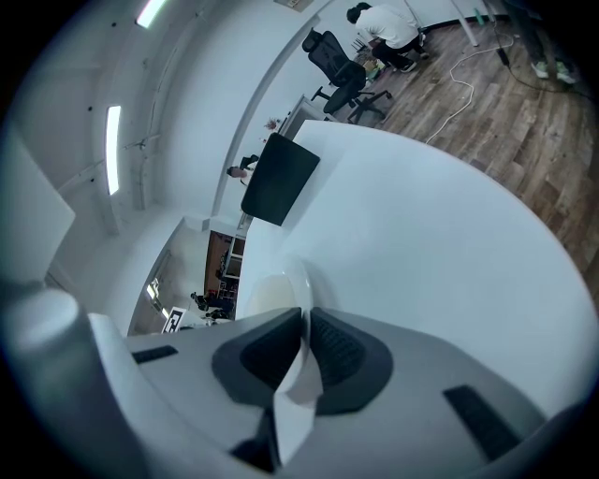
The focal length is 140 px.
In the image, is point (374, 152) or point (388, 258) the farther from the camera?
point (374, 152)

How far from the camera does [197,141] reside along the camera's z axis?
1.748 m

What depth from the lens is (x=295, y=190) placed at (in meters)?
0.221

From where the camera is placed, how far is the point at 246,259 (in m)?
0.482

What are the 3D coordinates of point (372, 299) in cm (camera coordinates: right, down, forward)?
(4.4, 3.9, 8.1)

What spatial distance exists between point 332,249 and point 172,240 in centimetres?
340.8

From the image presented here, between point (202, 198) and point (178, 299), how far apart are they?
3546 mm

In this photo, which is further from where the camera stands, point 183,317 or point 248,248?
point 248,248

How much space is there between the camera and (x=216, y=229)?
287.0 centimetres

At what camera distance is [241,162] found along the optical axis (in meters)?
2.191

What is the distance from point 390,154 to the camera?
0.094 m

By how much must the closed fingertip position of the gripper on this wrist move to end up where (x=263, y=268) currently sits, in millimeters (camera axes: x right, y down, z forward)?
(-75, 10, 177)

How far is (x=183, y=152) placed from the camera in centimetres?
178.3

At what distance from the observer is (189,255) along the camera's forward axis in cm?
299.8

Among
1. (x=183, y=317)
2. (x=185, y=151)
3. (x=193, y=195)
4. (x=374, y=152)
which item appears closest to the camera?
(x=374, y=152)

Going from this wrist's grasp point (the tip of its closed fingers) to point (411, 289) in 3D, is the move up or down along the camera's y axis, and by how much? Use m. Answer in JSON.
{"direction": "up", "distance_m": 0.026}

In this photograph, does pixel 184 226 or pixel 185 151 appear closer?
pixel 185 151

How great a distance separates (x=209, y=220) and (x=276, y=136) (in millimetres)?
3231

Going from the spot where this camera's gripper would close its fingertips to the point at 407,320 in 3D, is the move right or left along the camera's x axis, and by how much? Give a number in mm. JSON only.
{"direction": "right", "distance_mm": 62}

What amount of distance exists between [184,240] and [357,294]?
12.742 feet

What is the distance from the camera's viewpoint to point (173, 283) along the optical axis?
3.236m

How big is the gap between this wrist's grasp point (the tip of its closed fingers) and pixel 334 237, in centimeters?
6.9

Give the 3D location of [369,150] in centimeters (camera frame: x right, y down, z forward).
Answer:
(6.3, -8.5, 11.6)

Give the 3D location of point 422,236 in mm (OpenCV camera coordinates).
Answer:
(66, -1, 65)

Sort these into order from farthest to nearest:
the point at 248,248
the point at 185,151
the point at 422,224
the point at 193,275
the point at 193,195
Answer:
the point at 193,275 > the point at 193,195 > the point at 185,151 > the point at 248,248 > the point at 422,224

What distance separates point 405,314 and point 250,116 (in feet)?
8.955

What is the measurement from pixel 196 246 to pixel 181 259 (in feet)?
2.255
